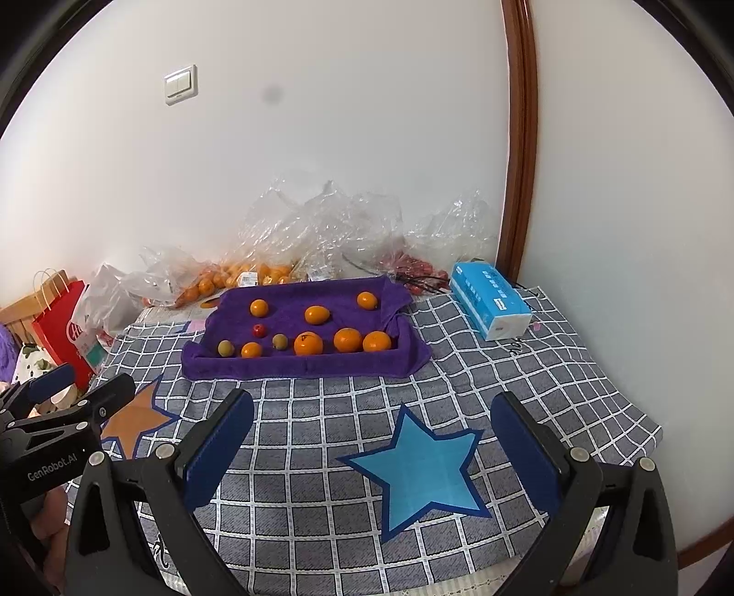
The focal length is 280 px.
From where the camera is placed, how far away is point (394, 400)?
1.155 feet

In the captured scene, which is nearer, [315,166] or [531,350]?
[531,350]

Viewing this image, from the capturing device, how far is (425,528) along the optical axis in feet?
0.715

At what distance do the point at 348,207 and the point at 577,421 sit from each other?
0.492 metres

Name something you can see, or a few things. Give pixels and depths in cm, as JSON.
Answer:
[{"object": "blue tissue pack", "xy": [489, 300], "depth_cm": 42.5}]

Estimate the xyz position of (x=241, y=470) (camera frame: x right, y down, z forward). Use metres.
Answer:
(-0.151, 0.183, 0.263)

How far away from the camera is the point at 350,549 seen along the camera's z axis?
0.202 m

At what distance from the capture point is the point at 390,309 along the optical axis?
1.563 ft

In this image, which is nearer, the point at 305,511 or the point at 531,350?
the point at 305,511

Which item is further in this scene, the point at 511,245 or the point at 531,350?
the point at 511,245

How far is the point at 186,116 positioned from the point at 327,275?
0.524 m

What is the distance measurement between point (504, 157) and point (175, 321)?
0.865m

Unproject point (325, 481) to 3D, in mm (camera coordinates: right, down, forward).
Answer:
(-50, 182, 261)

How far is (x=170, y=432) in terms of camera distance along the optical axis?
290 millimetres

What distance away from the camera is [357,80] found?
45.2 cm

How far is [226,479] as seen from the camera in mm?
251

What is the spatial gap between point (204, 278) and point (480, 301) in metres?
0.593

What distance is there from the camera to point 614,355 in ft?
1.237
